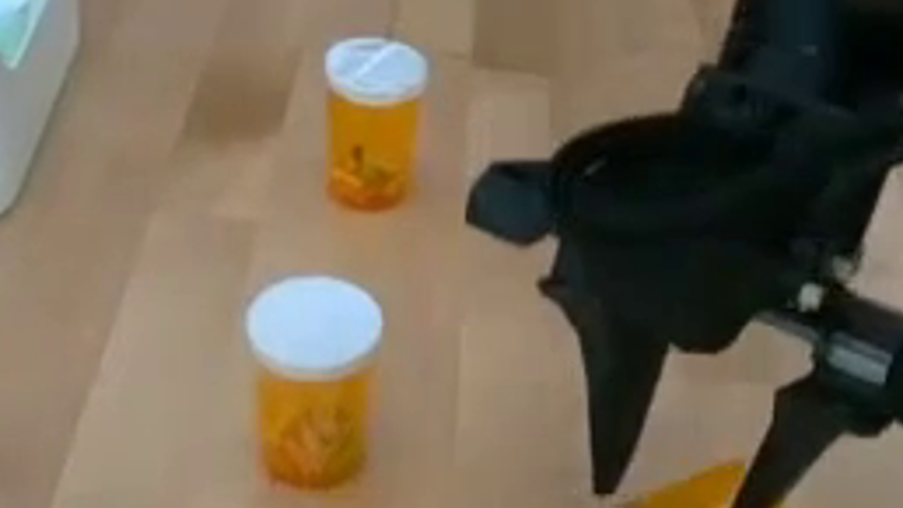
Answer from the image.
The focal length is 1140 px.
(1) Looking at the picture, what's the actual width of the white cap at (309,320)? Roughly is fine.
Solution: 4 cm
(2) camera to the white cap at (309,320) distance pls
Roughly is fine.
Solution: 38 cm
